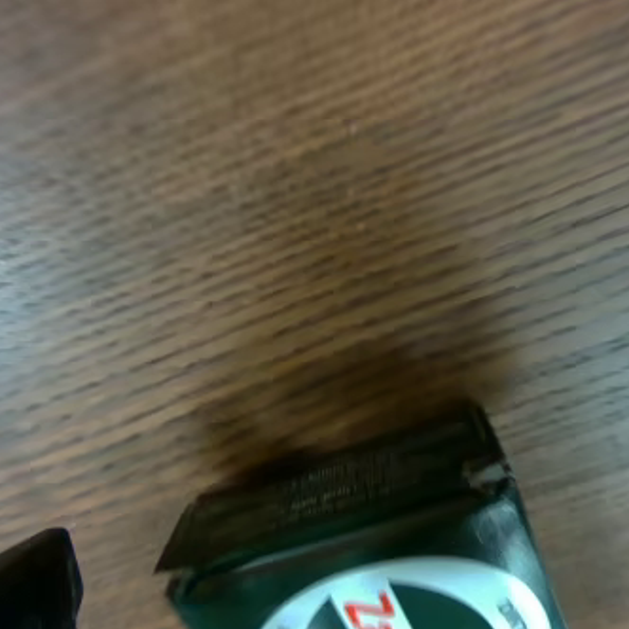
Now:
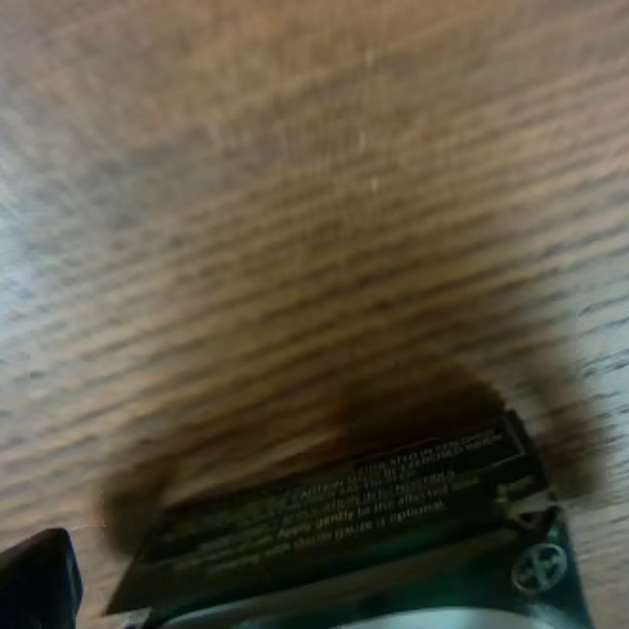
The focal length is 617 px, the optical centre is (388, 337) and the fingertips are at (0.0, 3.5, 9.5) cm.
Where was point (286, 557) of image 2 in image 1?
[297, 524]
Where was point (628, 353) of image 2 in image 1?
[575, 355]
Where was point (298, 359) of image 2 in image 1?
[304, 367]
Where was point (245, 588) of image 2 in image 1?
[264, 548]
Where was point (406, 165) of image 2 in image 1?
[385, 211]
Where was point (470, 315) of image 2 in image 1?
[443, 328]
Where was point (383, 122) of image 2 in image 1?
[366, 178]
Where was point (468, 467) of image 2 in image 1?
[440, 450]
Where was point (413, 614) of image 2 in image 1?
[398, 564]
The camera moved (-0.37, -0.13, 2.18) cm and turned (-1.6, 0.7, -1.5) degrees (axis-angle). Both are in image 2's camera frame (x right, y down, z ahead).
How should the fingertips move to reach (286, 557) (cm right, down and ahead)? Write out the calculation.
In image 1: (297, 524)
Lens distortion: small
Corrected for the turn = (297, 524) rotated by (1.6, -0.7, 1.5) degrees = (285, 503)
Parallax in y = 503 - 557 = -54 px
Pixels from centre = 503 - 337 = 166 px
Depth = (focal length * move down - pixels from centre * move ahead) / parallax = (617 * (-0.13) - 166 * 2.18) / (-54) = (-80.21 - 361.88) / (-54) = -442.09 / (-54) = 8.2 cm
Right of the camera = (x - centre x) * depth / focal length = (286 - 388) * 8.2 / 617 = -1.4 cm
Down from the camera = (y - centre y) * depth / focal length = (557 - 337) * 8.2 / 617 = 2.9 cm
From the fingertips = (right, down, depth) - fingertips = (-1.4, 2.9, 8.2) - (0.0, 3.5, 9.5) = (-1.4, -0.6, -1.3) cm
Between the fingers? maybe
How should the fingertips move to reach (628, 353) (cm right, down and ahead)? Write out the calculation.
In image 1: (575, 355)
Lens distortion: small
Corrected for the turn = (575, 355) rotated by (1.6, -0.7, 1.5) degrees = (566, 343)
Parallax in x = 566 - 628 = -62 px
Pixels from centre = 566 - 388 = 178 px
Depth = (focal length * move right - pixels from centre * move ahead) / parallax = (617 * (-0.37) - 178 * 2.18) / (-62) = (-228.29 - 388.04) / (-62) = -616.33 / (-62) = 9.9 cm
Right of the camera = (x - centre x) * depth / focal length = (628 - 388) * 9.9 / 617 = 3.9 cm
Down from the camera = (y - centre y) * depth / focal length = (353 - 337) * 9.9 / 617 = 0.3 cm
From the fingertips = (right, down, depth) - fingertips = (3.9, 0.3, 9.9) - (0.0, 3.5, 9.5) = (3.9, -3.2, 0.4) cm
Between the fingers? no
